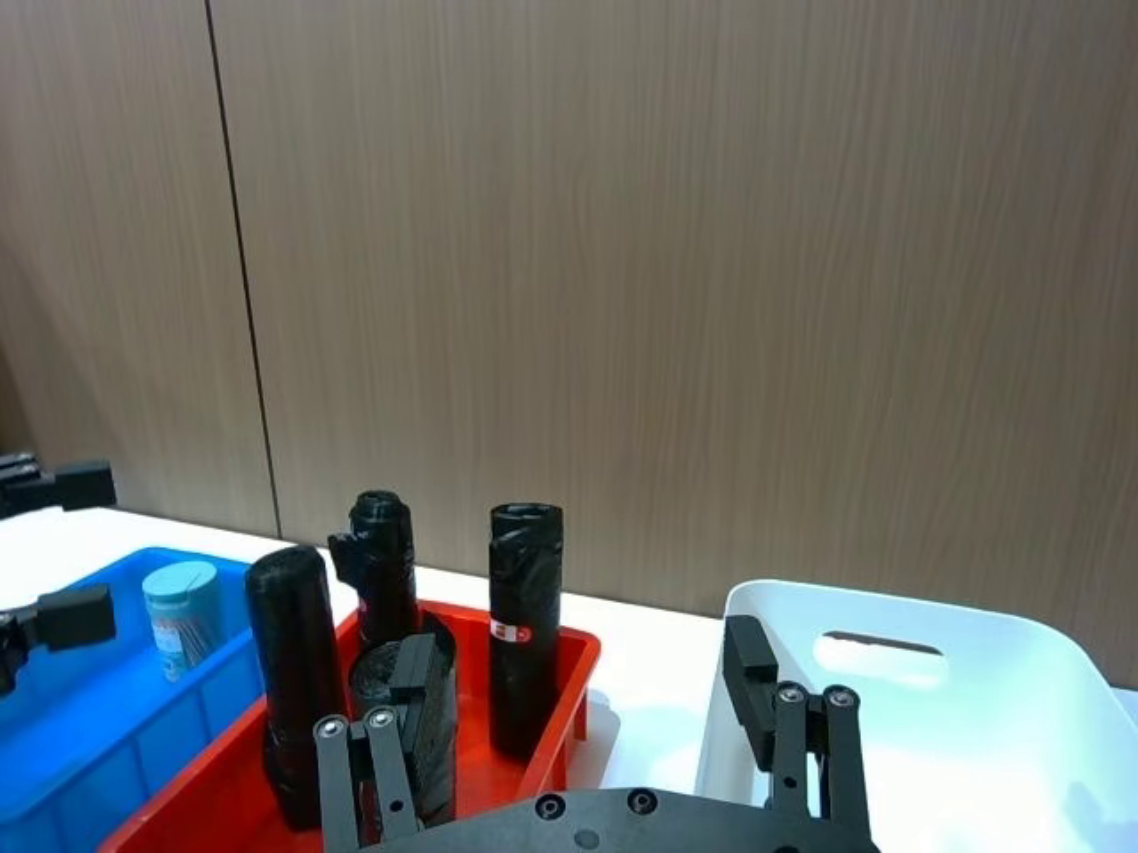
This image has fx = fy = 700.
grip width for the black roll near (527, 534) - 0.041 meters
